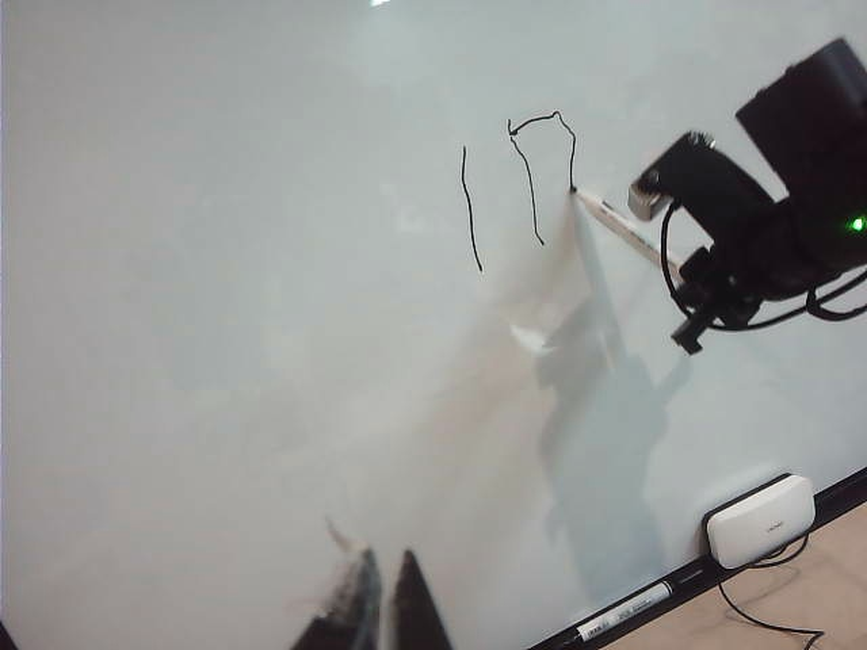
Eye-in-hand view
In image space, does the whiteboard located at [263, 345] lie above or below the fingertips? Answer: Above
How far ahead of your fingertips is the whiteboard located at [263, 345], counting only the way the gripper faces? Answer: Approximately 0.347 metres
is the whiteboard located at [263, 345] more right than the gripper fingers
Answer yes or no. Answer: No
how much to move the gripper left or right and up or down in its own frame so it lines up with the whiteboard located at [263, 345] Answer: Left by 0.136 metres / down by 0.167 metres
